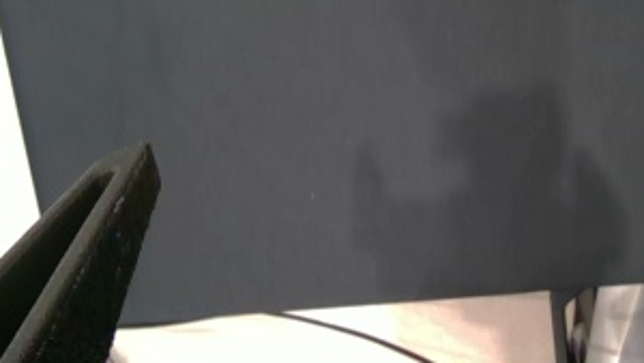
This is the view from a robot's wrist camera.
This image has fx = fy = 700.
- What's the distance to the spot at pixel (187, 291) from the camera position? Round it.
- 0.40 m.
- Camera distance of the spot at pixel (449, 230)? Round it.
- 0.35 m.
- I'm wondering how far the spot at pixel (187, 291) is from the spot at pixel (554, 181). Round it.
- 0.21 m.
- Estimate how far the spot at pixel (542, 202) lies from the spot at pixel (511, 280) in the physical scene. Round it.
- 0.04 m.
